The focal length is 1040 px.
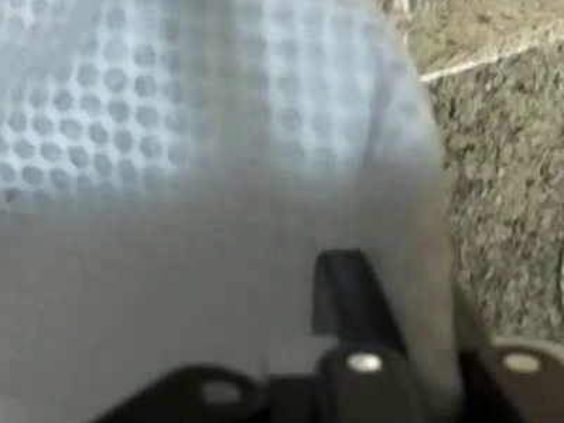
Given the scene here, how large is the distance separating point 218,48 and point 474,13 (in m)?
0.839

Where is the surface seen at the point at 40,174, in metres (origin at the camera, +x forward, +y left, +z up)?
(0.183, 0.043, 0.007)

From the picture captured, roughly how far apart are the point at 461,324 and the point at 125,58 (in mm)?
75

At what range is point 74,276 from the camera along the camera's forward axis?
18.4cm

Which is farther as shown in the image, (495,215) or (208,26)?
(495,215)

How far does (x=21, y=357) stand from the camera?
18.6 cm

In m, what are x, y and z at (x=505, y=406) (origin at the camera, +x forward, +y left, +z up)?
(0.123, -0.026, -0.023)

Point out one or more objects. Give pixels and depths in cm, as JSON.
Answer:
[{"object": "held cloth", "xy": [116, 96], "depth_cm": 18.0}]

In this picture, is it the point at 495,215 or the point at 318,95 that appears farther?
the point at 495,215

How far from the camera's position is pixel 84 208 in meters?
0.183

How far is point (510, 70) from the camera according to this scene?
2.958 feet

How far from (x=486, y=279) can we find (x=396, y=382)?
0.899 metres

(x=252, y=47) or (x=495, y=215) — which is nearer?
(x=252, y=47)

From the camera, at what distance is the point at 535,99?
3.057ft

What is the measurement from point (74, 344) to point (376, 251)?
0.194ft

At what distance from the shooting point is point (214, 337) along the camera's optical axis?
180 mm

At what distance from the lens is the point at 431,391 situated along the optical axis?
14.1 centimetres

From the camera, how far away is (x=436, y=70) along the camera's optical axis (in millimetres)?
866
